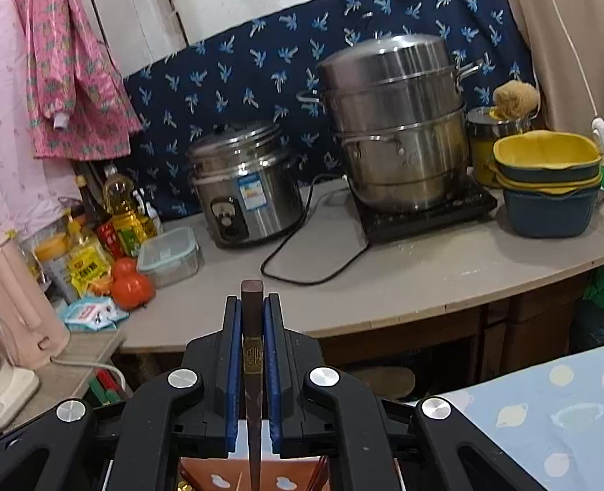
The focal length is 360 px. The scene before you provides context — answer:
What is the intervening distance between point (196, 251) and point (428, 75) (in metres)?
0.636

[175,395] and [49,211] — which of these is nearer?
[175,395]

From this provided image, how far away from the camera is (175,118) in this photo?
0.991 meters

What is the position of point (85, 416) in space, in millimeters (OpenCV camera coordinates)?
(-42, 36, 58)

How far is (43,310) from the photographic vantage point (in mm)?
535

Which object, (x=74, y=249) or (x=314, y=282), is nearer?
(x=314, y=282)

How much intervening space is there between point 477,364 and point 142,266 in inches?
32.03

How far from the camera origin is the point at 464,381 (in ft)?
2.719

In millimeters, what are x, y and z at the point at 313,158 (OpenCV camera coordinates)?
(36, -257, 1058)

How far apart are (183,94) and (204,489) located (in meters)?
0.988

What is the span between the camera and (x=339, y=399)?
0.072 meters

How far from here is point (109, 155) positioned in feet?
3.148

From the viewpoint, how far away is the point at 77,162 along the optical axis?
946mm

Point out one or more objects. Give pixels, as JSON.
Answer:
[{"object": "dark brown chopstick", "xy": [253, 403]}]

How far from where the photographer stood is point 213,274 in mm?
777

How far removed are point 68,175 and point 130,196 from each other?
0.273m

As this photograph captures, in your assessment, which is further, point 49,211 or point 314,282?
point 49,211

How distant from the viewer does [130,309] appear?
2.328ft
